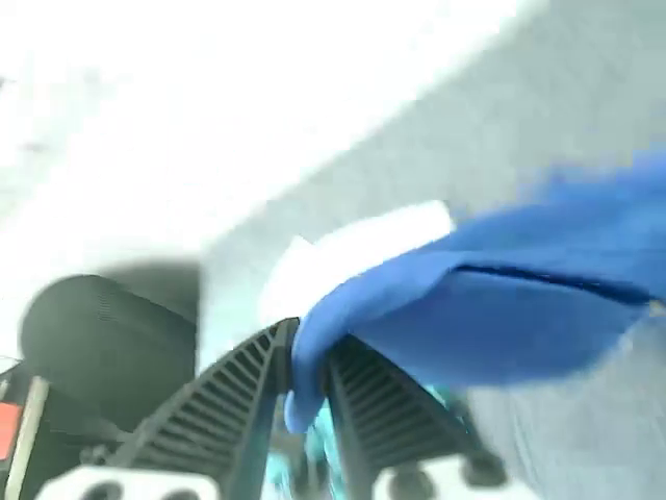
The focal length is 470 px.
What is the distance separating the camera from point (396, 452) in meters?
0.09

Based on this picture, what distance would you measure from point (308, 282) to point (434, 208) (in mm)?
141

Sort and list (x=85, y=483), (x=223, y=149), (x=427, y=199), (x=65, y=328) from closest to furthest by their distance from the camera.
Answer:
(x=85, y=483) → (x=427, y=199) → (x=223, y=149) → (x=65, y=328)

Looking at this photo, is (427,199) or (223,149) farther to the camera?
(223,149)

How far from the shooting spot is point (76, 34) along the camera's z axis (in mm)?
436

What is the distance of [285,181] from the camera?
0.62m

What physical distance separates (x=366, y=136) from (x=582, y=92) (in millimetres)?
230

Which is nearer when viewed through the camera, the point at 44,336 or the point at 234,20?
the point at 234,20

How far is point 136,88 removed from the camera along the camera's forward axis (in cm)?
49.0

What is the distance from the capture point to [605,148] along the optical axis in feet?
1.16

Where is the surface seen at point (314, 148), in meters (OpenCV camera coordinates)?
(-0.020, -0.125, 0.575)

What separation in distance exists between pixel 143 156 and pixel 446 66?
1.196 feet

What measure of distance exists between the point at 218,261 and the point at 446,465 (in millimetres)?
619

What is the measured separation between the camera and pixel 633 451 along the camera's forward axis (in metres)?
0.28

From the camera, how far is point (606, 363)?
0.31 metres

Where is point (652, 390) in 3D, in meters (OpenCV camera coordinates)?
(0.195, 0.084, 0.285)

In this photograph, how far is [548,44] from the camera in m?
0.41

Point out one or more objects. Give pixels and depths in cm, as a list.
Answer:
- white cloth (354,245): 42.5 cm
